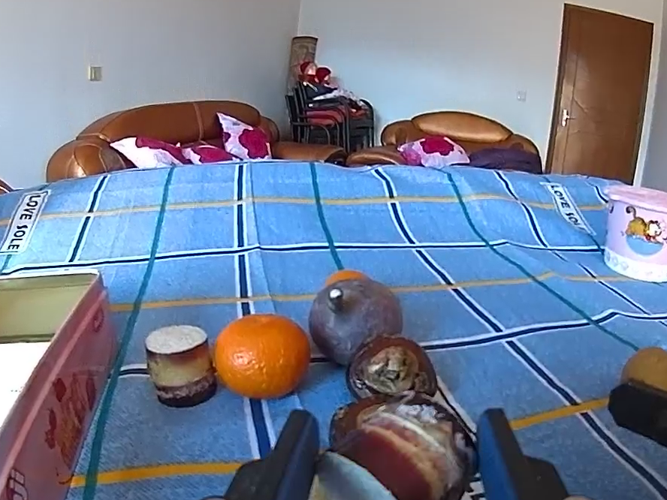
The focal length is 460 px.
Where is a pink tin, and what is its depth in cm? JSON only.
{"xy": [649, 221], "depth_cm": 39.7}
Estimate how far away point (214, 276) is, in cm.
32.7
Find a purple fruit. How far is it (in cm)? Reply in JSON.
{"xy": [353, 311], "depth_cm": 22.5}
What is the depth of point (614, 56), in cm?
346.7
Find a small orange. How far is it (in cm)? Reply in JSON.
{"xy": [261, 353], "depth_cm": 19.8}
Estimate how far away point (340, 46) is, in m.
3.98
